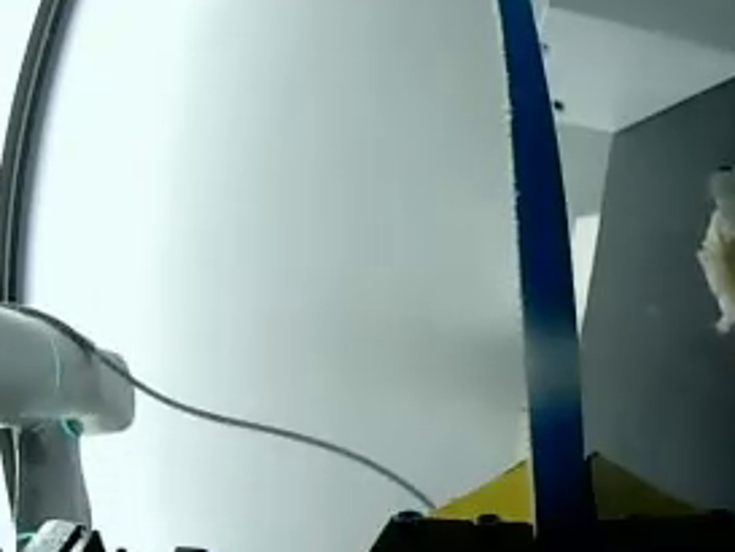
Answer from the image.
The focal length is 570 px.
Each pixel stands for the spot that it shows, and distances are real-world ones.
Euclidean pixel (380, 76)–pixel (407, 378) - 0.85 meters
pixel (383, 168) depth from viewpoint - 1.57 meters
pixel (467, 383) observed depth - 1.60 meters
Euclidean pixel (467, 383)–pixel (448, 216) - 0.48 meters
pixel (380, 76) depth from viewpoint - 1.54 meters
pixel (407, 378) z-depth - 1.63 meters
